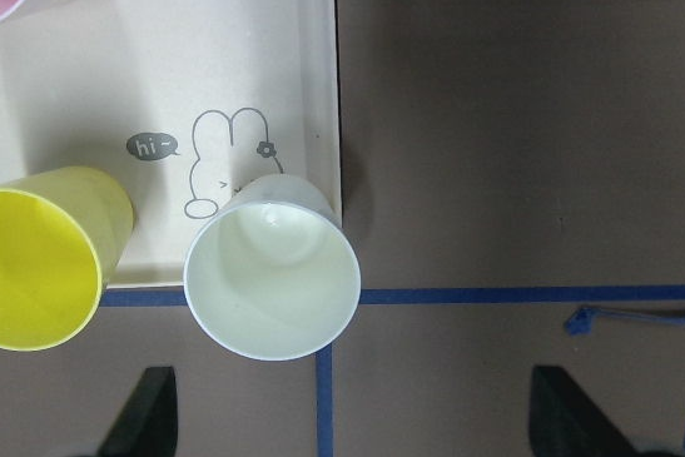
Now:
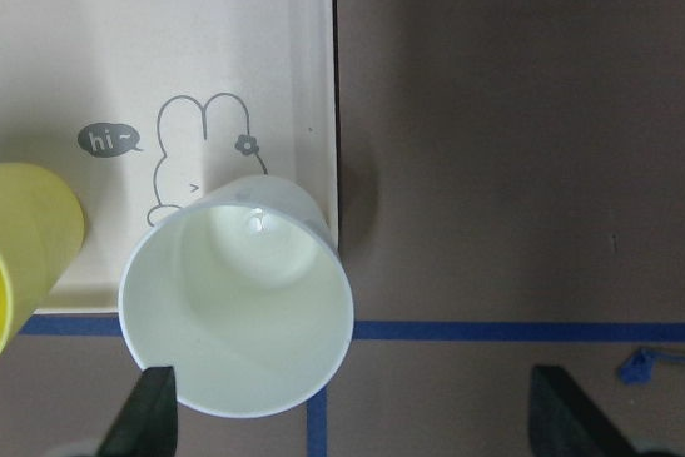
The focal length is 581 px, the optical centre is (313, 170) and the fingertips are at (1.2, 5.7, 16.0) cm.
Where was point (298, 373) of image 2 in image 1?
[317, 328]
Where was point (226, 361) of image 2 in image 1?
[258, 320]
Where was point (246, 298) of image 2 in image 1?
[272, 272]
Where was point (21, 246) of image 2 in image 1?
[103, 235]
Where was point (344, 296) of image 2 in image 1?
[353, 268]
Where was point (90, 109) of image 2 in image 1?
[137, 122]
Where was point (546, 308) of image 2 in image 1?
[507, 276]
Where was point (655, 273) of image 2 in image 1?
[592, 247]
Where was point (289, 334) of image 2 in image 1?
[308, 300]
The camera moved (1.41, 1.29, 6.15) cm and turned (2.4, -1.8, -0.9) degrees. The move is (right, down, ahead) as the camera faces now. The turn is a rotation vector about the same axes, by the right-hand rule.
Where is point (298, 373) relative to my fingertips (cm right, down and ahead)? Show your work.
Same point in image 1: (317, 328)
Lens distortion: small
Without the rotation = (317, 328) rotated by (-2.4, 1.8, 0.9) degrees = (333, 355)
Parallax in x = 333 - 298 = 35 px
Pixels from centre = 333 - 313 = 20 px
Depth = (focal length * move right - pixels from centre * move ahead) / parallax = (581 * 1.41 - 20 * 6.15) / 35 = (819.21 - 123) / 35 = 696.21 / 35 = 19.9 cm
Right of the camera = (x - centre x) * depth / focal length = (298 - 313) * 19.9 / 581 = -0.5 cm
Down from the camera = (y - centre y) * depth / focal length = (373 - 170) * 19.9 / 581 = 7.0 cm
Offset = (right, down, depth) - fingertips = (-0.5, 7.0, 19.9) - (1.2, 5.7, 16.0) = (-1.7, 1.3, 3.9) cm
Is that point where the fingertips would close? no
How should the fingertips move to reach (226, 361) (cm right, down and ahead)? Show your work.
Same point in image 1: (258, 320)
Lens distortion: small
Without the rotation = (258, 320) rotated by (-2.4, 1.8, 0.9) degrees = (273, 345)
Parallax in x = 273 - 226 = 47 px
Pixels from centre = 273 - 313 = -40 px
Depth = (focal length * move right - pixels from centre * move ahead) / parallax = (581 * 1.41 - (-40) * 6.15) / 47 = (819.21 - (-246)) / 47 = 1065.21 / 47 = 22.7 cm
Right of the camera = (x - centre x) * depth / focal length = (226 - 313) * 22.7 / 581 = -3.4 cm
Down from the camera = (y - centre y) * depth / focal length = (361 - 170) * 22.7 / 581 = 7.5 cm
Offset = (right, down, depth) - fingertips = (-3.4, 7.5, 22.7) - (1.2, 5.7, 16.0) = (-4.6, 1.8, 6.7) cm
Is that point where the fingertips would close? no
